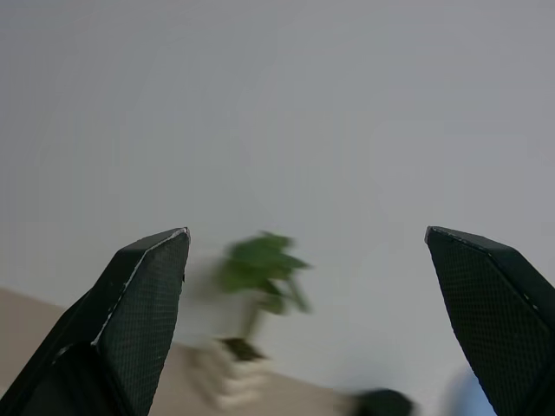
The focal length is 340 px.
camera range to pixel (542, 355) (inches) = 2.3
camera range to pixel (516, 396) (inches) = 2.6
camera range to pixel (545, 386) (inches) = 2.3
